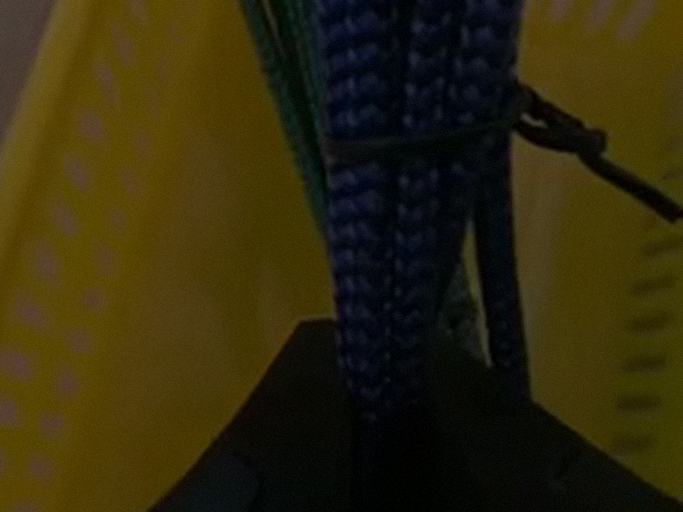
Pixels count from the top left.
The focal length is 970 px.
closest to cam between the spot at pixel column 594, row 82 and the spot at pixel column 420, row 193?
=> the spot at pixel column 420, row 193
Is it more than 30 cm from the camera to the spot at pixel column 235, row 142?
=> no
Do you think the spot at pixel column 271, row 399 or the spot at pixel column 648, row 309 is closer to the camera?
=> the spot at pixel column 271, row 399
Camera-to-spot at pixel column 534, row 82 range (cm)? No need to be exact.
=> approx. 19 cm
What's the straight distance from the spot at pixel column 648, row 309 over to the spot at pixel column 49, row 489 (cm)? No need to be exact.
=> approx. 11 cm
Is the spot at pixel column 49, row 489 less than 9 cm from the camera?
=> no
